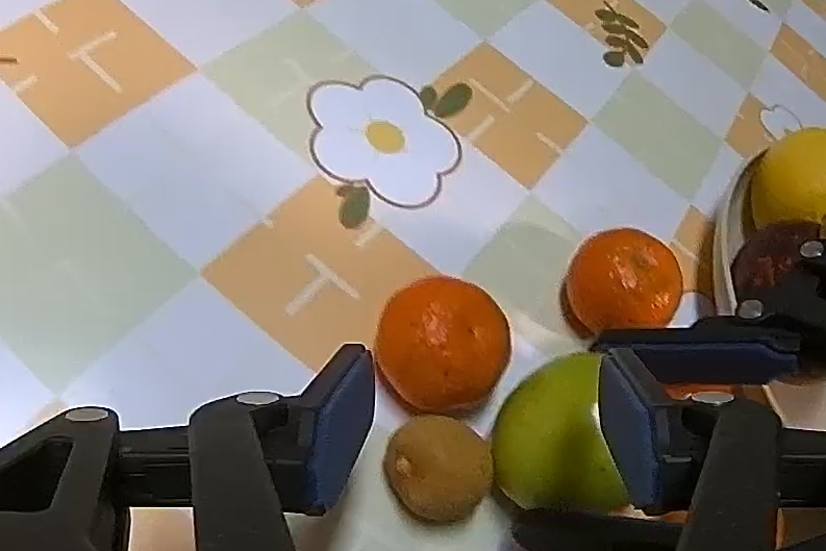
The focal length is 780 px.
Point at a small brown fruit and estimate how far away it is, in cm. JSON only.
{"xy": [439, 466], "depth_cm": 17.8}
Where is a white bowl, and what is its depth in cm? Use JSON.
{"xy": [730, 252], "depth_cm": 26.9}
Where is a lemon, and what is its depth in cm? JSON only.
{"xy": [816, 184], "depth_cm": 27.9}
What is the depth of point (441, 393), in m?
0.19
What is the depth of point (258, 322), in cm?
20.1
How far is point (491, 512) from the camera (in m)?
0.20
